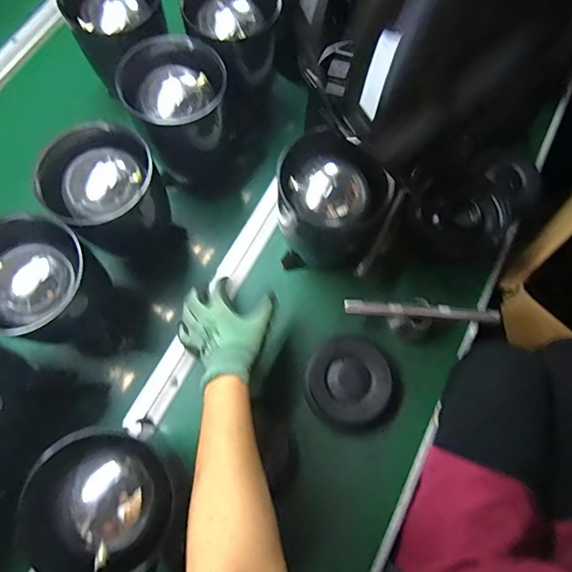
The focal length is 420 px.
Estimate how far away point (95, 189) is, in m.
0.44
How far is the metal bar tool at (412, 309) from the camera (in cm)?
55.4
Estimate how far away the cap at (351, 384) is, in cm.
57.3
